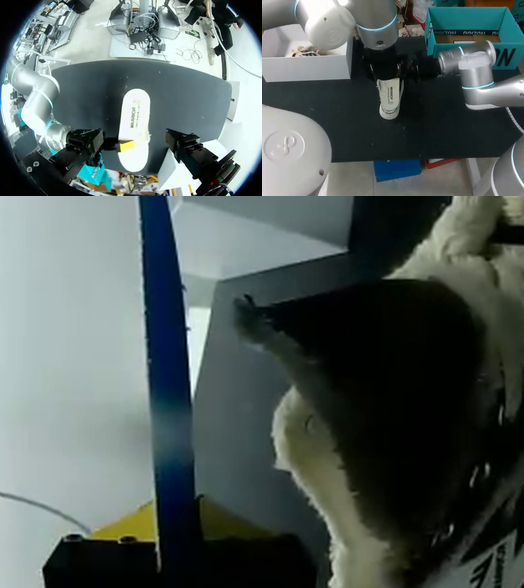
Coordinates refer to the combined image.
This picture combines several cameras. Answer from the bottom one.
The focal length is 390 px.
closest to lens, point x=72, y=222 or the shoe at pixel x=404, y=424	the shoe at pixel x=404, y=424
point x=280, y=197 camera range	271 mm
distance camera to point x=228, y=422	509 mm
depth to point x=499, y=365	87 mm
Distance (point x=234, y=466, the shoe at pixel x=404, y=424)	398 mm
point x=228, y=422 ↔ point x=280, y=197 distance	308 mm
